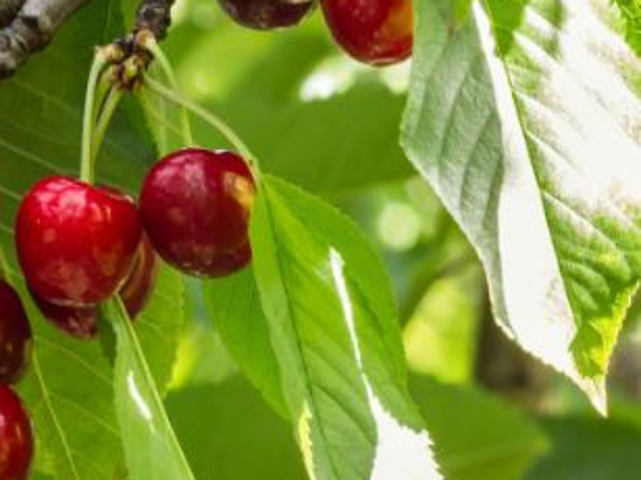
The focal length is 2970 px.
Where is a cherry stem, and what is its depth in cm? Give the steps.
Pixel: (90, 119)
Endpoints: (86, 181), (98, 50)
Apparent size = sqrt((98 - 86)^2 + (181 - 50)^2) = 132 px
Real size: about 2.3 cm
Distance from the camera = focal length * real size / apparent size = 2970 * 2.3 / 132 = 51.7 cm
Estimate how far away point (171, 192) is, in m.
0.514
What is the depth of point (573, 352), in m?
0.481
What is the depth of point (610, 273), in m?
0.482
